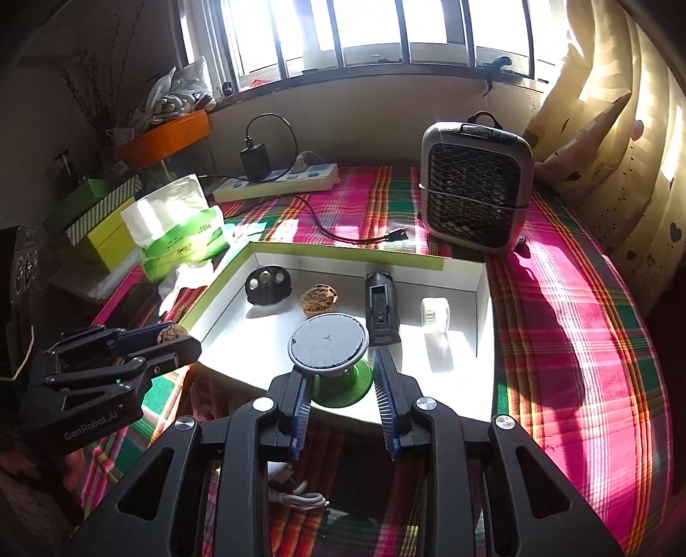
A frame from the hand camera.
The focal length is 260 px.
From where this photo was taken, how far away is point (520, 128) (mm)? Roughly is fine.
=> 379 mm.
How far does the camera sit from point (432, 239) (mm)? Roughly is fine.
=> 285 mm.
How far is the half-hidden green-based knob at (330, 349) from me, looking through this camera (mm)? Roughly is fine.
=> 103 mm.
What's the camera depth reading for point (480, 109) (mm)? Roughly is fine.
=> 389 mm.
